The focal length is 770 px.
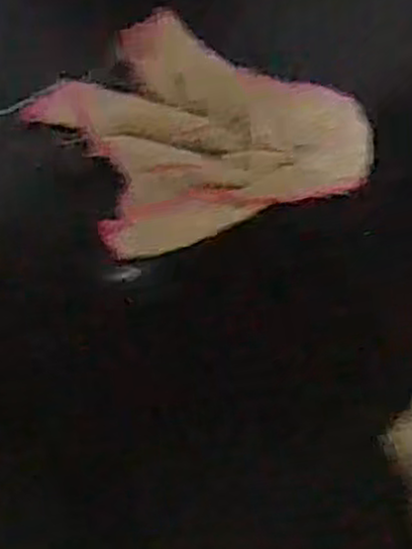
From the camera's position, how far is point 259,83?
1.780ft

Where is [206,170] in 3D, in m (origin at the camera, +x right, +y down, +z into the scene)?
(0.000, -0.068, 0.515)

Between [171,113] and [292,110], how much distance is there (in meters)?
0.083

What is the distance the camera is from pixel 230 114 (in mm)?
522

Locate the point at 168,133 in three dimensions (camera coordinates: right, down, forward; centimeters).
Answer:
(-2.5, -9.4, 52.0)

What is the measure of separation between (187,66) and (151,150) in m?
0.061

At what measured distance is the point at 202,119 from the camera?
0.522 metres

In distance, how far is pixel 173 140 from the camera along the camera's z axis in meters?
0.519

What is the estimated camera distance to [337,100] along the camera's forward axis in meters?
0.549

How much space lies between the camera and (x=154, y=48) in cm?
52.4

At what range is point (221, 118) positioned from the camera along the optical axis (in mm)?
522

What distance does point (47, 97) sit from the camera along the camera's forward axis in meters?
0.510

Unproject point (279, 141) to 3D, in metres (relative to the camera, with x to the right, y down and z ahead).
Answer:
(0.048, -0.088, 0.531)

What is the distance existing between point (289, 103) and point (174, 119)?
80mm

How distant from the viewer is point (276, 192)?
0.519 meters
